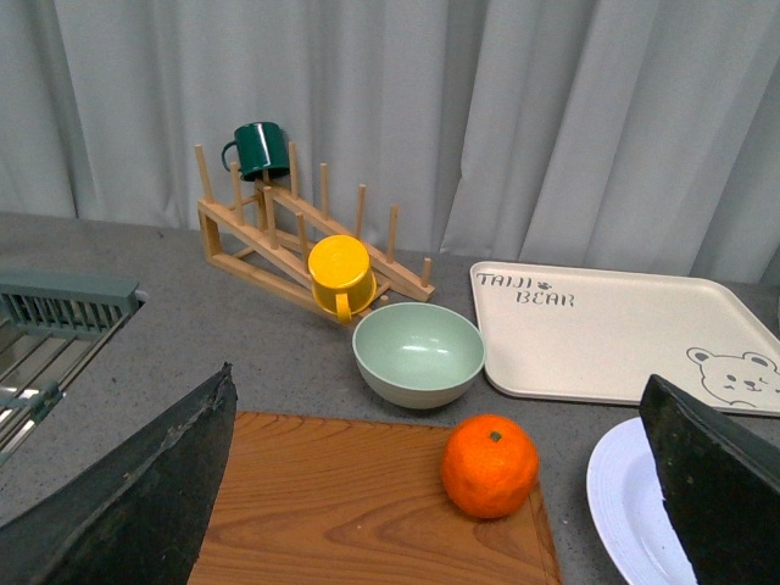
* **end effector aim correction toward the orange:** right by 64 millimetres, then down by 217 millimetres
* **the orange distance from lens:** 359 millimetres
